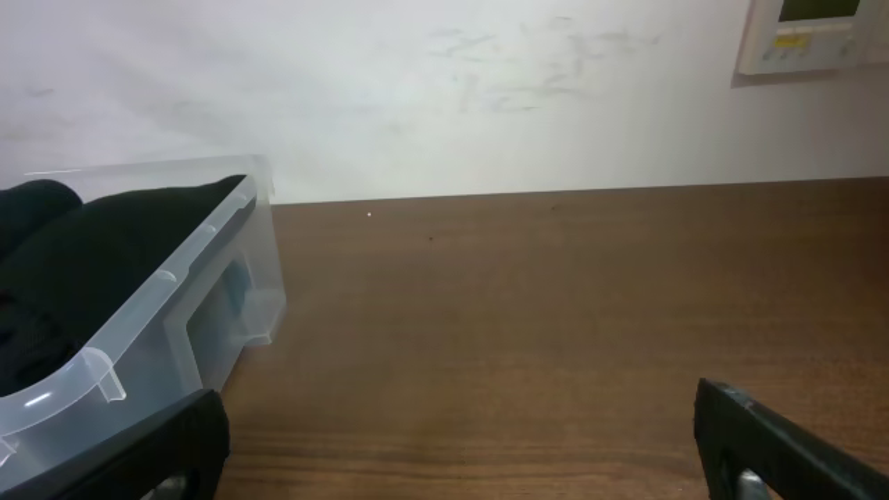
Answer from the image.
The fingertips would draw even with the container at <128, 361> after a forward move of 8.4 centimetres.
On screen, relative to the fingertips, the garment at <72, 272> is higher.
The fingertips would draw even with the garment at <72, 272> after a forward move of 13.2 centimetres.
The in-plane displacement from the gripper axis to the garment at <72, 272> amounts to 19.2 centimetres left and 3.7 centimetres down.
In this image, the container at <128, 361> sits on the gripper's left.
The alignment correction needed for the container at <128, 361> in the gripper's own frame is 13.6 centimetres left and 5.5 centimetres down.
